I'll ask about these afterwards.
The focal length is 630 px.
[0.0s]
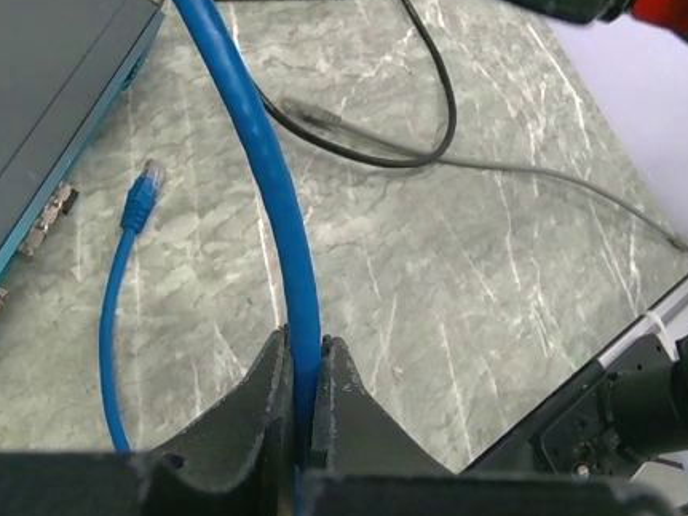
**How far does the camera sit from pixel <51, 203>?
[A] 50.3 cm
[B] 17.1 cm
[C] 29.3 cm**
[C] 29.3 cm

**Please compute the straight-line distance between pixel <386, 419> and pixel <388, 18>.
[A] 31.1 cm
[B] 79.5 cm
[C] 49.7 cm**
[C] 49.7 cm

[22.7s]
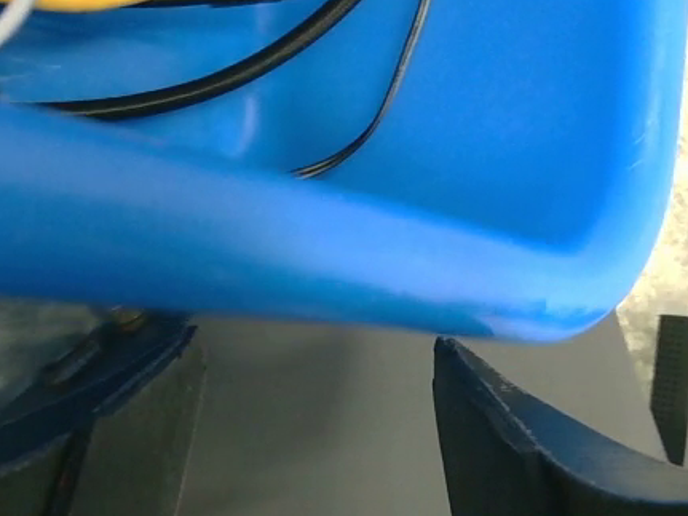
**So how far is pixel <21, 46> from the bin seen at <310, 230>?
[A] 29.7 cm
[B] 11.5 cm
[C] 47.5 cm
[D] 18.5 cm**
[B] 11.5 cm

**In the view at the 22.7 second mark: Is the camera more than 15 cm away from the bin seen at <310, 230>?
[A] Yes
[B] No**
[B] No

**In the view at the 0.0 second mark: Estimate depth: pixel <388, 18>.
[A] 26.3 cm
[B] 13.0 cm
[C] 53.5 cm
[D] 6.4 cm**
[C] 53.5 cm

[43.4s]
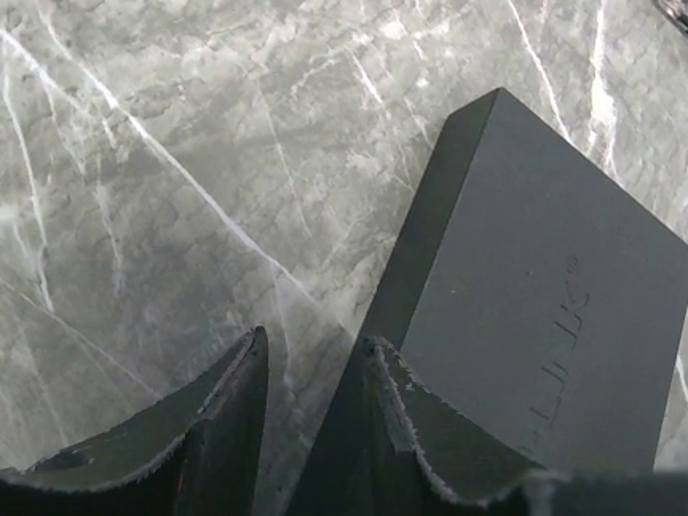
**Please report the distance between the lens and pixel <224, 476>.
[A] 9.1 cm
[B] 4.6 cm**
[A] 9.1 cm

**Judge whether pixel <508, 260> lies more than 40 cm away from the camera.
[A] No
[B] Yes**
[A] No

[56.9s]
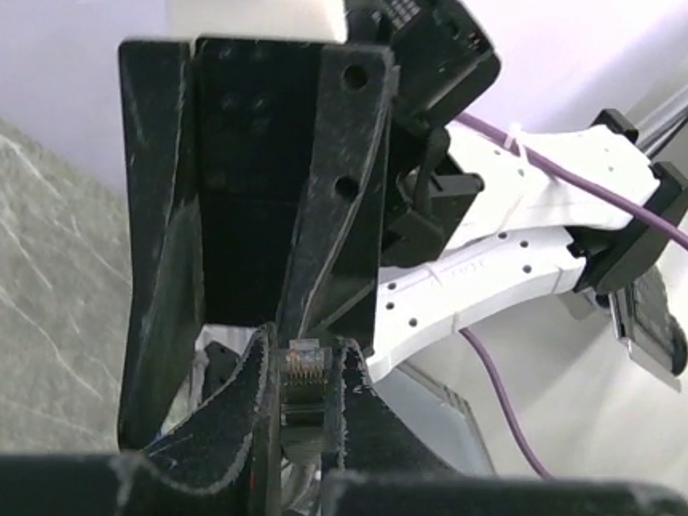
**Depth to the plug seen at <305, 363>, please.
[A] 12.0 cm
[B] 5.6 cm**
[A] 12.0 cm

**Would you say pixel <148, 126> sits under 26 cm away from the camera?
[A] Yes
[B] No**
[A] Yes

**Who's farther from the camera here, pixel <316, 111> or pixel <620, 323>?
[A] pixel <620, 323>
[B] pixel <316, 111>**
[A] pixel <620, 323>

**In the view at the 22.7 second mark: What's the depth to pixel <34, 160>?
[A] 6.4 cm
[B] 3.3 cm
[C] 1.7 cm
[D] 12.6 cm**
[A] 6.4 cm

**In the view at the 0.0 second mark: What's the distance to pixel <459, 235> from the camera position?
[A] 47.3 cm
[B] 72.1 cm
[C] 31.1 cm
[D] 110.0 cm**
[A] 47.3 cm

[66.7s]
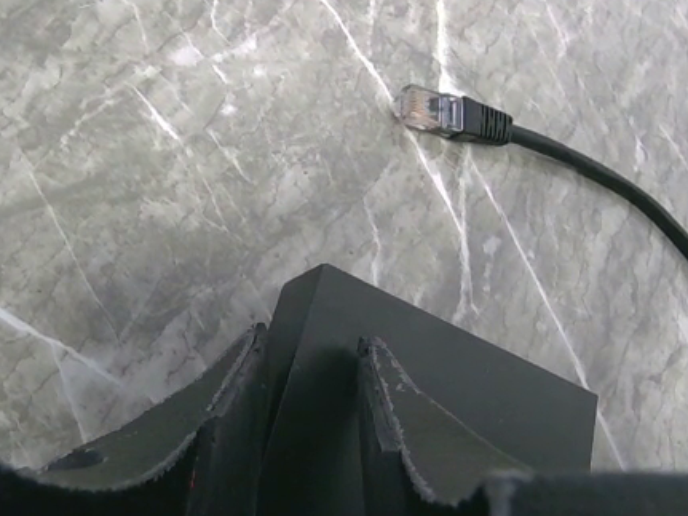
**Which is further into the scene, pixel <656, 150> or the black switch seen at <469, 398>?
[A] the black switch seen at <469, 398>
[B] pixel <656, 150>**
[B] pixel <656, 150>

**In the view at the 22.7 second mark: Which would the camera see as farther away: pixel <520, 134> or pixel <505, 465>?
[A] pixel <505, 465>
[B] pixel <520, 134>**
[B] pixel <520, 134>

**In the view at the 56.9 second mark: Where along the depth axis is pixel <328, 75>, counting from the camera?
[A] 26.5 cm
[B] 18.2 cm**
[B] 18.2 cm

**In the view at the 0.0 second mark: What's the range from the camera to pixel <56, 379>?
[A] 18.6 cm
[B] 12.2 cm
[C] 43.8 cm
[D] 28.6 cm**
[D] 28.6 cm

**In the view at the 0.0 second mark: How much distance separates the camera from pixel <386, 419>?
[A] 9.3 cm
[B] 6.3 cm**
[A] 9.3 cm

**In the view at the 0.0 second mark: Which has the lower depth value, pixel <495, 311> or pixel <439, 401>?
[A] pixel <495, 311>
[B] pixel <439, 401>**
[B] pixel <439, 401>

